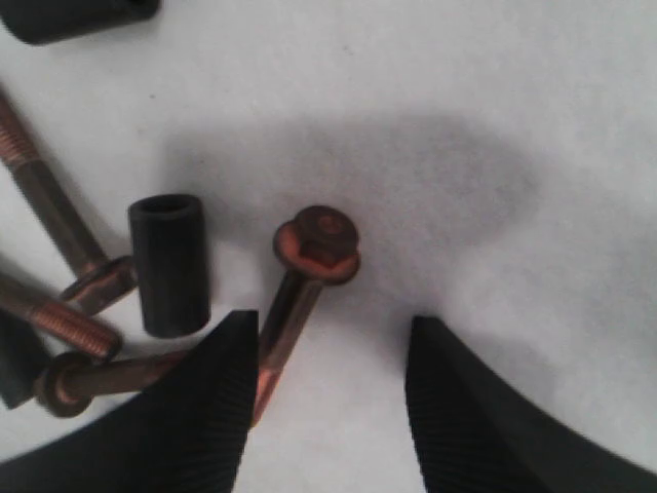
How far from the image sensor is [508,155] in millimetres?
95

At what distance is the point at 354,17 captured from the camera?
9.6 cm

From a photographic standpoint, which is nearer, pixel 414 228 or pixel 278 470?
pixel 414 228

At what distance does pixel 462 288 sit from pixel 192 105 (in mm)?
71

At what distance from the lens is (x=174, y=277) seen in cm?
11.9

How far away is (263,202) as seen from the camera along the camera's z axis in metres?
0.117

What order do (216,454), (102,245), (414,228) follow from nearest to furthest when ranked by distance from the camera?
(216,454) < (414,228) < (102,245)

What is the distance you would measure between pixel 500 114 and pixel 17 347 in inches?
6.36

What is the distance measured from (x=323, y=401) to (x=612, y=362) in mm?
68

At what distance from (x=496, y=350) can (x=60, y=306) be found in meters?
0.123

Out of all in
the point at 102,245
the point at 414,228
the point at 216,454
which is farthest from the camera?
the point at 102,245

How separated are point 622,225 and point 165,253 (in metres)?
0.094

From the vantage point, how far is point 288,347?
0.124 meters

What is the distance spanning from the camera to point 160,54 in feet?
0.366

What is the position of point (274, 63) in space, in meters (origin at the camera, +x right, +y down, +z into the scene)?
(-0.011, -0.033, 0.104)

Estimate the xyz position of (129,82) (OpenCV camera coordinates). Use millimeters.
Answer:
(-46, -32, 117)

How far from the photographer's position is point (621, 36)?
3.27 inches

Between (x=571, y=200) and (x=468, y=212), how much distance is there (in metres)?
0.018

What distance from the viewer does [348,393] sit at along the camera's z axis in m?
0.129

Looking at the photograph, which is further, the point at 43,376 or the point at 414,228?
the point at 43,376

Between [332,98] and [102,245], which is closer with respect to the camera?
[332,98]

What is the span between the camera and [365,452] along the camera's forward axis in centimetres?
13.4

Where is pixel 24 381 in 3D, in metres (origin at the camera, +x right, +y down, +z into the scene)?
(-0.100, 0.051, 0.168)
